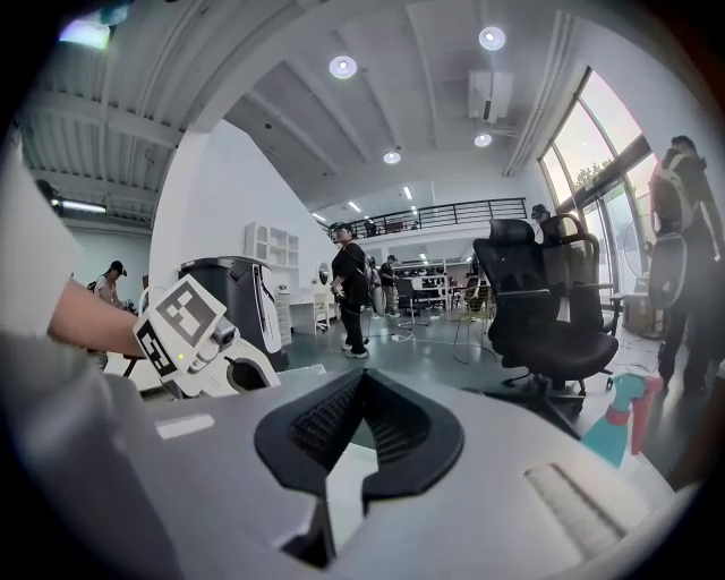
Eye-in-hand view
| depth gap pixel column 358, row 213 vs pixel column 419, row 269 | 169 cm. |
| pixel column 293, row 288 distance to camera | 309 cm. |
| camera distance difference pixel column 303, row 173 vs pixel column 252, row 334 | 492 cm. |
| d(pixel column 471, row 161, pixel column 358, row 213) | 506 cm. |
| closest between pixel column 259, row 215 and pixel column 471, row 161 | Pixel column 259, row 215. |
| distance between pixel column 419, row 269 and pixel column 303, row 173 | 599 cm. |
